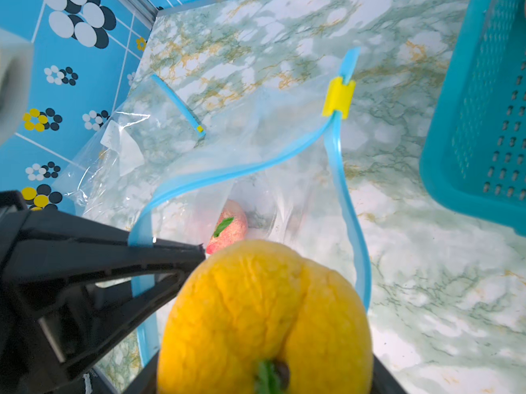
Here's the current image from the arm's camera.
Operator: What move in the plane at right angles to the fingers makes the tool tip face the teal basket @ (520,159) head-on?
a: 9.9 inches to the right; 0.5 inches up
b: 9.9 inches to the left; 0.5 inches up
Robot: a
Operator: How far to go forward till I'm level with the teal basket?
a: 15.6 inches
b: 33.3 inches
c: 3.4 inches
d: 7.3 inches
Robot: d
